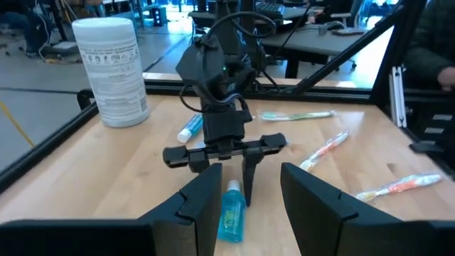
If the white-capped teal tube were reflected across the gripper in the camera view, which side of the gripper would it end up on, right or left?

right

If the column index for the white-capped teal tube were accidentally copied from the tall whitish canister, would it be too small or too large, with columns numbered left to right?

too small

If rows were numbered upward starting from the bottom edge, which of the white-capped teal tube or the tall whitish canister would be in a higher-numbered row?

the tall whitish canister

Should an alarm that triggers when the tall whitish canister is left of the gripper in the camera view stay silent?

no

